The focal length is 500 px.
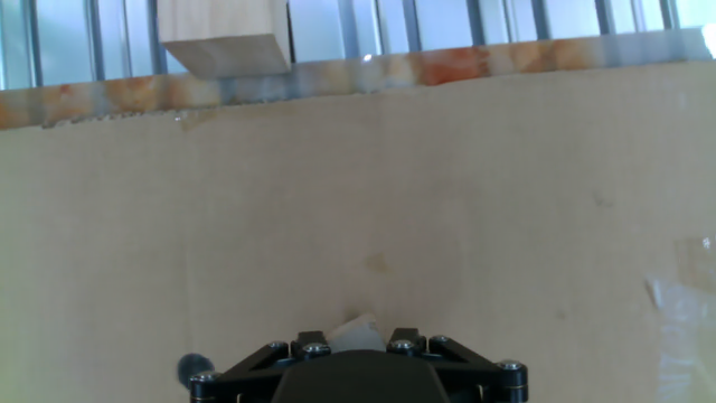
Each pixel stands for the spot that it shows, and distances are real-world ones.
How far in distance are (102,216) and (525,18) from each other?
28.6 cm

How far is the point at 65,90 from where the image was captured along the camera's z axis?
0.318 m

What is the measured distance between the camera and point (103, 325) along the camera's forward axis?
0.299 m

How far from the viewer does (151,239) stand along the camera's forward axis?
303mm

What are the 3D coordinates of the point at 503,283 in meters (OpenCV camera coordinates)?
(0.083, 0.044, 0.298)

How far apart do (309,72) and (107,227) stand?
15.4cm

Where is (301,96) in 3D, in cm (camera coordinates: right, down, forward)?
(-3.8, -7.0, 31.5)

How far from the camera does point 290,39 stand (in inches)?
12.55

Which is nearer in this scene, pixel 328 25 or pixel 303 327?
pixel 303 327

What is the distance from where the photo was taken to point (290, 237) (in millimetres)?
302

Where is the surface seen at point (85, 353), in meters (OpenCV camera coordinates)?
(-0.163, 0.085, 0.298)

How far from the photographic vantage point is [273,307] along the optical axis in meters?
0.299

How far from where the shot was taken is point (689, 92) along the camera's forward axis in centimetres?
30.6

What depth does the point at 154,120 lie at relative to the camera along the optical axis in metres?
0.310

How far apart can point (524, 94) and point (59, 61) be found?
0.954 ft

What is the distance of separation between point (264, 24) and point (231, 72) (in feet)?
0.184

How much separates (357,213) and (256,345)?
98 millimetres

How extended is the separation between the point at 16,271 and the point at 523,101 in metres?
0.321

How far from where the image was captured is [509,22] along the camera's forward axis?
317 mm

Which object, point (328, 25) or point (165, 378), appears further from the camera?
point (328, 25)
